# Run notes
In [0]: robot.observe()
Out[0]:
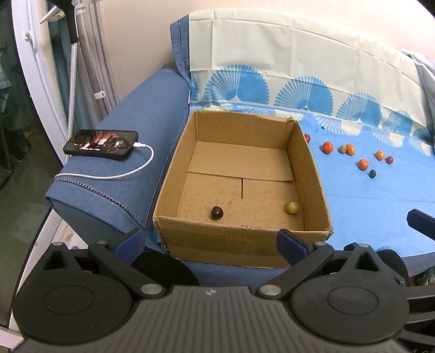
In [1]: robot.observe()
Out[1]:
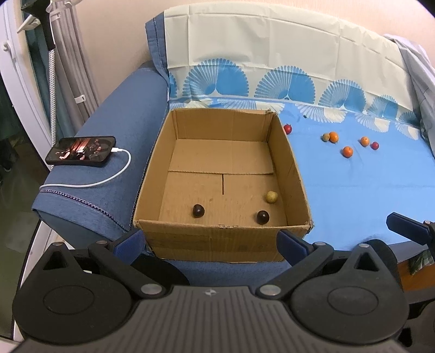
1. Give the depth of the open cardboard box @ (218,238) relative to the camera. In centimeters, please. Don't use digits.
Thirty-one centimetres
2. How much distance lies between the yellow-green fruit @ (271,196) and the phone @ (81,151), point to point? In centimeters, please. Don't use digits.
Forty centimetres
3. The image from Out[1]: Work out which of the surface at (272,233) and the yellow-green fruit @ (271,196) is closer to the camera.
The surface at (272,233)
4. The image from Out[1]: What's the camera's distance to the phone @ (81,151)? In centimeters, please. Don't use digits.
Thirty-four centimetres
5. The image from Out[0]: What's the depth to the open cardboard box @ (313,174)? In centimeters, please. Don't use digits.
Thirty-seven centimetres
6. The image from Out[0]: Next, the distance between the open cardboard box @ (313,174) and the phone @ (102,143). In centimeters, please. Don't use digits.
Forty-two centimetres
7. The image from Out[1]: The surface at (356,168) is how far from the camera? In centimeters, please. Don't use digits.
Fifty-two centimetres
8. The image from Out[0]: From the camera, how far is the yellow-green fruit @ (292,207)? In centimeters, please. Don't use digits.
Forty centimetres
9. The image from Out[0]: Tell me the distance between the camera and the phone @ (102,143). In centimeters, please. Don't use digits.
Thirty-five centimetres
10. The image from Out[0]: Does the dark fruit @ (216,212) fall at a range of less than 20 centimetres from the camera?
No
